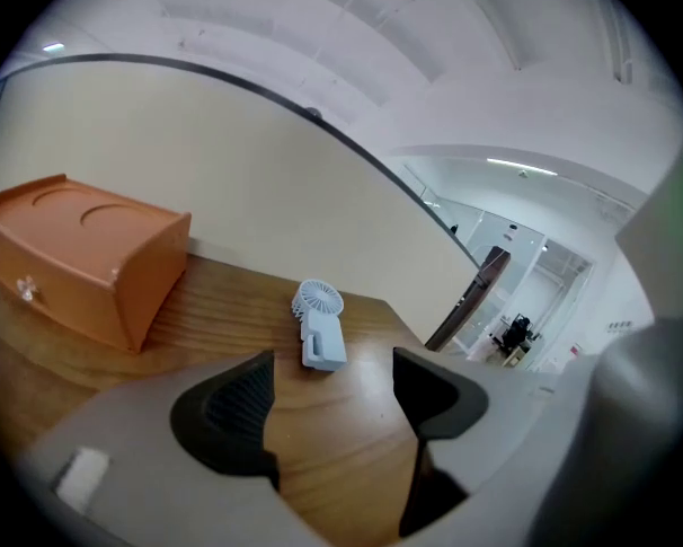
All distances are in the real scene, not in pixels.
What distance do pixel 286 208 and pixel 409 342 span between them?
1.104 ft

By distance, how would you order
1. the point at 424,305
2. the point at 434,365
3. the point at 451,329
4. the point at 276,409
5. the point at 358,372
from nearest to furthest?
the point at 434,365, the point at 276,409, the point at 358,372, the point at 424,305, the point at 451,329

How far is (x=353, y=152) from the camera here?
9.48 inches

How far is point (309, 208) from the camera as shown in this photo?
0.260 meters

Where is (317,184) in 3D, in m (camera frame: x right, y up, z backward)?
(-0.038, 0.140, -0.246)

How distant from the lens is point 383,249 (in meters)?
0.368

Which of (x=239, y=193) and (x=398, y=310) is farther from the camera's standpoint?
(x=398, y=310)

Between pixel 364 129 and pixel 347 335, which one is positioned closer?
pixel 347 335

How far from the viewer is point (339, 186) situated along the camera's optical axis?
0.262 m

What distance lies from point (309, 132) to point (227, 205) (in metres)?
0.160

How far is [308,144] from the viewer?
21.0 centimetres

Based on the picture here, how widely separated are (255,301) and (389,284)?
0.325m

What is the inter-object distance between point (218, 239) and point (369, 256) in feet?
0.930

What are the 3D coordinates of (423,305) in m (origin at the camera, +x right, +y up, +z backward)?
(0.293, -0.114, -0.573)

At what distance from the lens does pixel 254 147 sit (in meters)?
0.184

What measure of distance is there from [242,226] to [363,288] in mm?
284

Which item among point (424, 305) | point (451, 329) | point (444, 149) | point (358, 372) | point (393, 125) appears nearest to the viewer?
point (358, 372)

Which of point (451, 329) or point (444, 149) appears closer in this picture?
point (451, 329)

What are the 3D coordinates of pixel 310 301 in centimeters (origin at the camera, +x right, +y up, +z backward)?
(-4.1, -3.7, -22.0)

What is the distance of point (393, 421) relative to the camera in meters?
0.149

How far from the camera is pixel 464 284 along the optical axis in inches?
26.21

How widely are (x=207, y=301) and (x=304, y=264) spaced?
17.3 cm

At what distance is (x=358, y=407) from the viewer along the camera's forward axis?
151 millimetres
